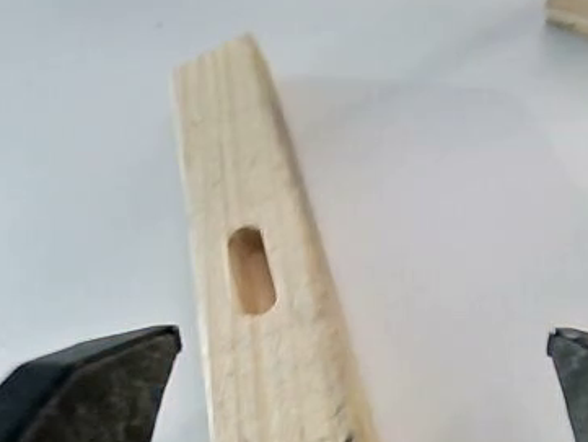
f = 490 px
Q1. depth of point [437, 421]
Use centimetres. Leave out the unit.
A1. 11.8

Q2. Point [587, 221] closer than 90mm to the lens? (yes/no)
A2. no

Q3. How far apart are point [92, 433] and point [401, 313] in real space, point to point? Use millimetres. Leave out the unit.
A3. 93

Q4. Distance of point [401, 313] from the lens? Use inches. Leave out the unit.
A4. 5.5

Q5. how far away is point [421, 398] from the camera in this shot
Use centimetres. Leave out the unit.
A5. 12.2

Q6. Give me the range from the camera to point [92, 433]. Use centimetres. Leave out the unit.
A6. 6.8

